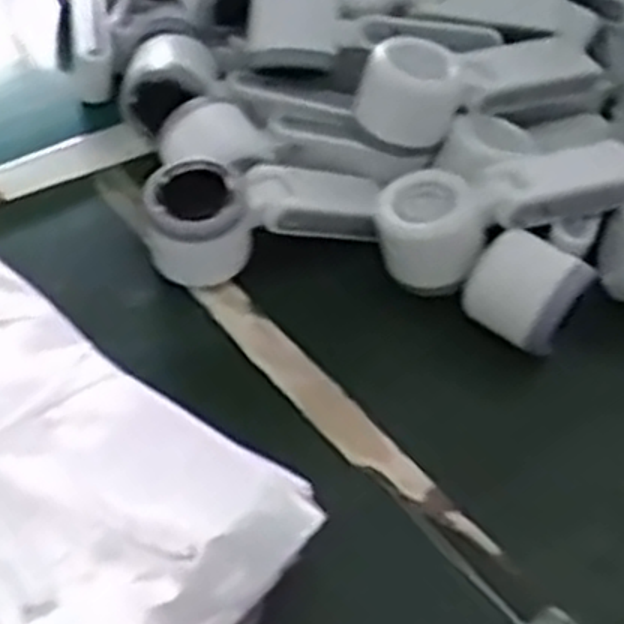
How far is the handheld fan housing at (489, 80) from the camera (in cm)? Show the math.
Edges: (360, 78), (598, 80)
True size ≈ 15.1 cm
Size in pixels = √((598 - 360)² + (80 - 78)²) = 238 px
Focal length ≈ 1060 px
Distance from the camera = focal length × true size / size in pixels = 1060 × 15.1 / 238 = 67.3 cm
